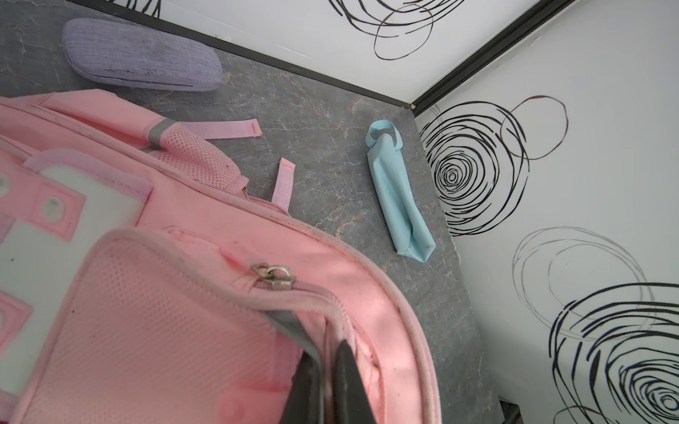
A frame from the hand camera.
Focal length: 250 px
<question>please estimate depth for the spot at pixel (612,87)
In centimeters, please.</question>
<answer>Around 46.5 cm.</answer>
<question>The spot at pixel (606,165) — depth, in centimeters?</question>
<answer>47.3 cm from the camera.</answer>
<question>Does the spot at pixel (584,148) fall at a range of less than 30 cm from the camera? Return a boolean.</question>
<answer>false</answer>
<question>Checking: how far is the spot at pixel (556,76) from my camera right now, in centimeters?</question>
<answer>It's about 52.2 cm away.</answer>
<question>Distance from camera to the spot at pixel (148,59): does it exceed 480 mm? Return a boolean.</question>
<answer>false</answer>
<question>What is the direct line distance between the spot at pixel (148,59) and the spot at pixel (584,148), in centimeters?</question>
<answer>Roughly 71.2 cm in a straight line.</answer>
